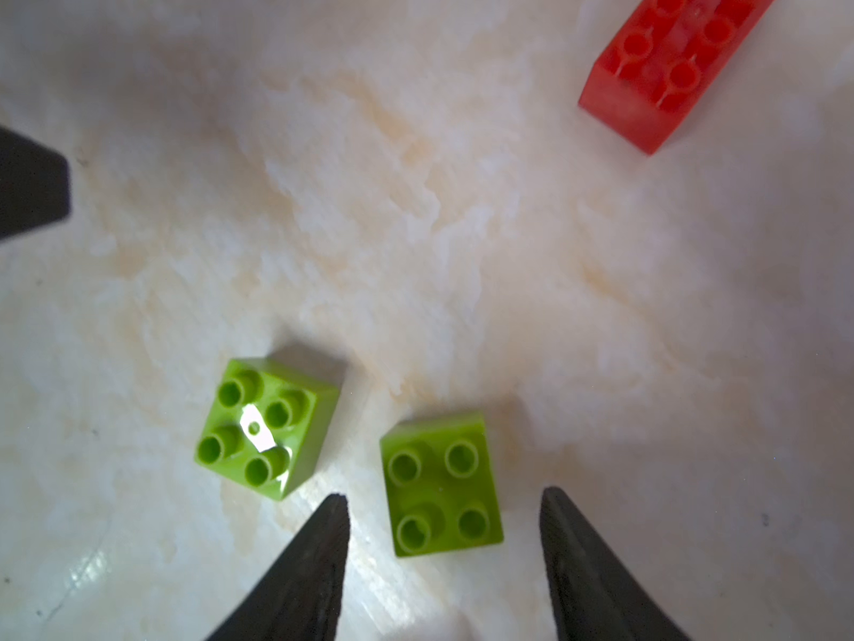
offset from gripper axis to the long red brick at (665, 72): right: 0.07 m; up: 0.10 m
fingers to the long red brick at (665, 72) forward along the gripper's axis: 0.06 m
